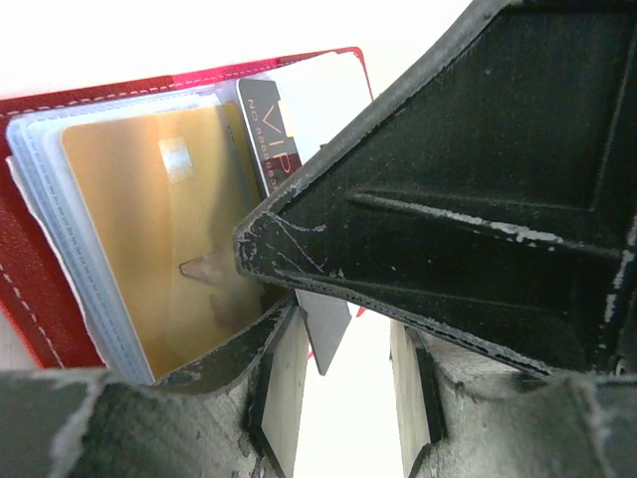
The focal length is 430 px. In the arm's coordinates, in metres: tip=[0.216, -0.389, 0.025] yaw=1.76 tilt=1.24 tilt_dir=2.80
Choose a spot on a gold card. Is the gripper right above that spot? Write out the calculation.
Gold card: at (162, 169)
Where the gripper would land: (304, 292)
Error right in the image ≈ -0.065 m
Error up in the image ≈ 0.032 m
Image right, in the arm's axes = (cos(yaw), sin(yaw)) = (cos(1.76), sin(1.76)) = (-0.188, 0.982)
Image up, in the arm's axes = (-sin(yaw), cos(yaw)) = (-0.982, -0.188)
Move = error right × image right + error up × image up = -0.065 × (-0.188, 0.982) + 0.032 × (-0.982, -0.188) = (-0.019, -0.070) m
Target = tip + move = (0.216, -0.389) + (-0.019, -0.070) = (0.197, -0.459) m
Distance to move = √((-0.019)² + (-0.070)²) = 0.073 m
Lined up (within 0.02 m)? 0.073 ≥ 0.02, so no
